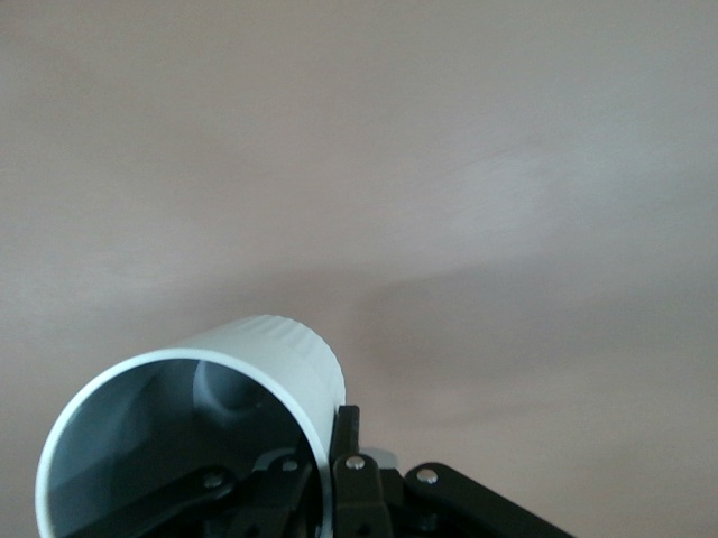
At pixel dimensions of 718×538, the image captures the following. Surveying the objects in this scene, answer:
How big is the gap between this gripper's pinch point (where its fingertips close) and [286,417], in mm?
51

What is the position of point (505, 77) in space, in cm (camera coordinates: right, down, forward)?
(9.8, -13.2, 29.6)

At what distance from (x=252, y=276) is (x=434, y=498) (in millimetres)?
240

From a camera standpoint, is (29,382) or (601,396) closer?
(601,396)

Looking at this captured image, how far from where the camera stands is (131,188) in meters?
0.316

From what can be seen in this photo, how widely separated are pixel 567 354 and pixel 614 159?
0.139 meters

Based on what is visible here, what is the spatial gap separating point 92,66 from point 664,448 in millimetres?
494

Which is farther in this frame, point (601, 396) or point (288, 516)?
point (601, 396)

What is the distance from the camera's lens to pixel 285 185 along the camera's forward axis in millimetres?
309

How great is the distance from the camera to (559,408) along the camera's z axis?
309mm

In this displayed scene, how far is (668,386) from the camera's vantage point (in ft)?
0.997

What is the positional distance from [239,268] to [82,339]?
0.134 m

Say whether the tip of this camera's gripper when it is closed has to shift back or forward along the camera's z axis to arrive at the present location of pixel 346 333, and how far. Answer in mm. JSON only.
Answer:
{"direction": "forward", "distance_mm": 151}

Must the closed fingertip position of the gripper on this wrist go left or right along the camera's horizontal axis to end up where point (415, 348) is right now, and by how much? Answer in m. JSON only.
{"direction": "right", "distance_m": 0.049}

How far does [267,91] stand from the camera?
0.305 m

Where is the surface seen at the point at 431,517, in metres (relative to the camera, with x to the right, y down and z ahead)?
(0.017, 0.059, 0.103)

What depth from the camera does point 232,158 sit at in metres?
0.310

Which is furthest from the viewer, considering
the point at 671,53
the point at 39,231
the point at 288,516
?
the point at 39,231

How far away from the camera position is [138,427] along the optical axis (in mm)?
164

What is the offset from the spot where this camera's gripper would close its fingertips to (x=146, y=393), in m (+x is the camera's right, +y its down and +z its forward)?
(-0.073, -0.012, 0.004)

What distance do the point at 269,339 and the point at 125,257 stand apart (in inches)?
7.72

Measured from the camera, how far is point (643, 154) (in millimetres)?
294

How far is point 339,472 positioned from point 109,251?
28.3 cm

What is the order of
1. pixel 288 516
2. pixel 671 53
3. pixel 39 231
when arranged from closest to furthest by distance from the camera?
pixel 288 516
pixel 671 53
pixel 39 231

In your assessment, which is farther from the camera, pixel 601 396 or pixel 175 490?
pixel 601 396

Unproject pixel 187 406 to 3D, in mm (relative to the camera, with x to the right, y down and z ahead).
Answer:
(-78, 61, 193)

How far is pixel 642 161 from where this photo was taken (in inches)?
11.59
